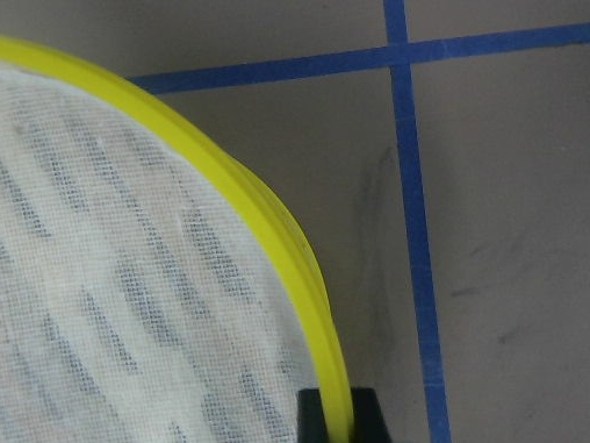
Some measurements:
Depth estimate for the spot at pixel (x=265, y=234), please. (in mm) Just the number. 132
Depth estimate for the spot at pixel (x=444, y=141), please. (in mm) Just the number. 260
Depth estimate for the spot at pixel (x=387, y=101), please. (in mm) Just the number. 261
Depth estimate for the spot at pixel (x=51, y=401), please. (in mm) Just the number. 170
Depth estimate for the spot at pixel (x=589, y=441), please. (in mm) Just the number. 258
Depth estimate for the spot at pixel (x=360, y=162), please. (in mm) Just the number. 261
